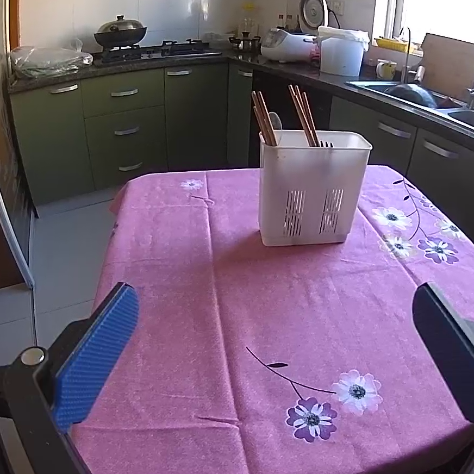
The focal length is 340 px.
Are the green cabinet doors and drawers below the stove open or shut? Shut
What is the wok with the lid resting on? The wok is resting on the stove.
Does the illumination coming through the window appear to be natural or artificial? Natural
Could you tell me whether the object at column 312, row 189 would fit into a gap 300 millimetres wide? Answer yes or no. Yes.
